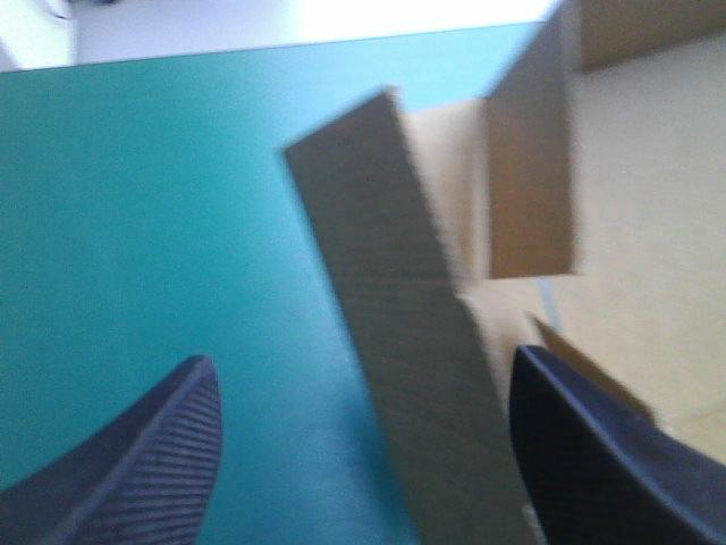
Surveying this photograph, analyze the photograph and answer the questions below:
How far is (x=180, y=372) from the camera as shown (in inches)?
4.18

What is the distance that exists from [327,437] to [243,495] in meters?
0.061

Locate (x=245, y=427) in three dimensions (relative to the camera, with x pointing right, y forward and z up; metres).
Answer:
(-0.074, 0.370, -0.120)

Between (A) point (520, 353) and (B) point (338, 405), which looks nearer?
(A) point (520, 353)

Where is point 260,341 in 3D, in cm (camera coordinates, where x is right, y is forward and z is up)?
(-7.0, 39.8, -6.9)

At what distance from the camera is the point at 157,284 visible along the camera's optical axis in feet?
1.366

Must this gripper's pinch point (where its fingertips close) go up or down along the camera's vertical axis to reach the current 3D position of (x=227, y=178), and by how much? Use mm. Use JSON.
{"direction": "up", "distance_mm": 86}

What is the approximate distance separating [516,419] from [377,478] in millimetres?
271

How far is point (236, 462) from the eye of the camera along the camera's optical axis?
1.180 feet

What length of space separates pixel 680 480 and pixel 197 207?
0.419m

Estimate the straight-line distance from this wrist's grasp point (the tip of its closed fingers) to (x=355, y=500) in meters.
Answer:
0.265

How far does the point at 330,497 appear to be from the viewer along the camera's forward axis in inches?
13.88

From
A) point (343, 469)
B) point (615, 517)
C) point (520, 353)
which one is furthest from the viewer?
point (343, 469)

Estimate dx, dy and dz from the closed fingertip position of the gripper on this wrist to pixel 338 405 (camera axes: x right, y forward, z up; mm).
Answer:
(-15, 260, -78)

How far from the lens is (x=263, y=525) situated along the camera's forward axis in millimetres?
343

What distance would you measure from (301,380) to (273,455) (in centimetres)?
5.1

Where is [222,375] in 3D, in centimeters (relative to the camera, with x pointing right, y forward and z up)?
(-9.3, 38.6, -9.0)

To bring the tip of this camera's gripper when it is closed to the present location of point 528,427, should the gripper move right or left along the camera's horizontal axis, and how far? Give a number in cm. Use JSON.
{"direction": "right", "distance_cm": 3.1}

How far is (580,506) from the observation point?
0.286ft

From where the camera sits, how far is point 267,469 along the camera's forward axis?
14.11 inches

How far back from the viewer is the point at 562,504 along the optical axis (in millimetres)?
94

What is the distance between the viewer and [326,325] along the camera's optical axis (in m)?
0.408

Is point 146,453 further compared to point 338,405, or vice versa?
point 338,405

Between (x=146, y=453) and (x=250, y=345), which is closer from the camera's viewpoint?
(x=146, y=453)

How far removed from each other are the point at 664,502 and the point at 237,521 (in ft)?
1.081

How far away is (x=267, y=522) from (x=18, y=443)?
167 millimetres

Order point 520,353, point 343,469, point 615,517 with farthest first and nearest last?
point 343,469 → point 520,353 → point 615,517
